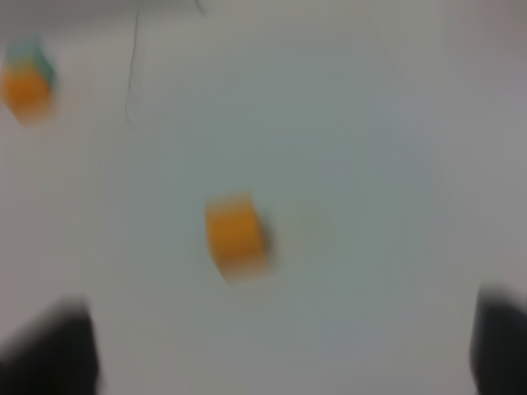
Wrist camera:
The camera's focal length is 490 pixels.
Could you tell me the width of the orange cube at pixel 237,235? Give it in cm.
4.3 centimeters

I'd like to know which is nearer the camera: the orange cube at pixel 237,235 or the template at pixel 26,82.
the orange cube

